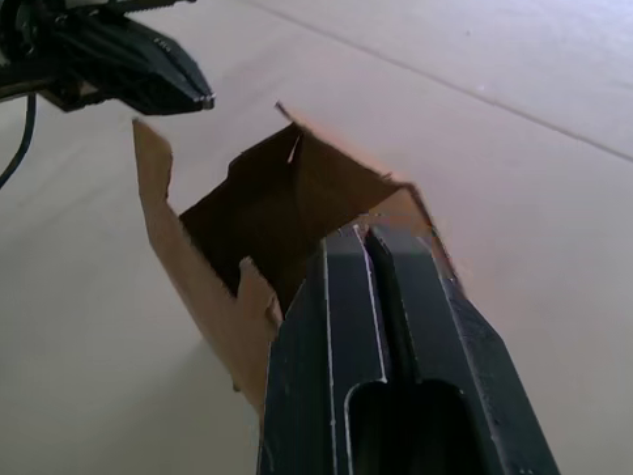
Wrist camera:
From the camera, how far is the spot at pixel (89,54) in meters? 0.203
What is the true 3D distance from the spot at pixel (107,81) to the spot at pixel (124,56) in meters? 0.015
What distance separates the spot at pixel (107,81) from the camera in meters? 0.208
